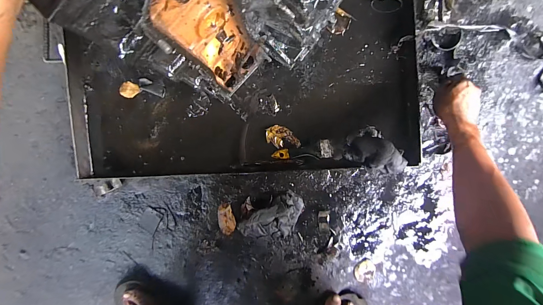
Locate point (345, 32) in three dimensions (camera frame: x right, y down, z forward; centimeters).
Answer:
(17.9, -28.8, 62.7)

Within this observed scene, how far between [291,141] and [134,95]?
16.52 inches

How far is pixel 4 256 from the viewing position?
73.8cm

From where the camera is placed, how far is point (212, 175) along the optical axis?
0.679 metres

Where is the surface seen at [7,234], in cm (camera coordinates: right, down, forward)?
(-74.5, 23.2, 73.6)

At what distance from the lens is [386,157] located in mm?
565

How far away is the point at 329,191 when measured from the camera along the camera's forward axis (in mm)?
655

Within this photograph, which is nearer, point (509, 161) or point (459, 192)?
point (459, 192)

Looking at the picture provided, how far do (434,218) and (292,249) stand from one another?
36.0 cm

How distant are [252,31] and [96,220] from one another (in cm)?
64.6

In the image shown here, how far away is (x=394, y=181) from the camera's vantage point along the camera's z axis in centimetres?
64.5

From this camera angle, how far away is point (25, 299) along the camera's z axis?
75.5 cm

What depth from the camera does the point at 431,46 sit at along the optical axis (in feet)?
2.053

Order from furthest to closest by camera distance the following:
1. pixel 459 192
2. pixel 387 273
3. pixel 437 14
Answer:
pixel 387 273 → pixel 437 14 → pixel 459 192

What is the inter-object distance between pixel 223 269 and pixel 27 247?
22.31 inches

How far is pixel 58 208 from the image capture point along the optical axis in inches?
28.27

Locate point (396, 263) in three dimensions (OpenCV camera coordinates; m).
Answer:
(0.314, 0.280, 0.659)

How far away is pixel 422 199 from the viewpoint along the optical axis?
643 mm

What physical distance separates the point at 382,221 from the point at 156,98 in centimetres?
65.0

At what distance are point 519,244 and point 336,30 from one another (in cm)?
53.1

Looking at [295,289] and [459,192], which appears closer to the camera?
[459,192]

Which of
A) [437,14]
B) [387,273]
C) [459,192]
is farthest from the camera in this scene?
[387,273]

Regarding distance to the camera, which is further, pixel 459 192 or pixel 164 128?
pixel 164 128
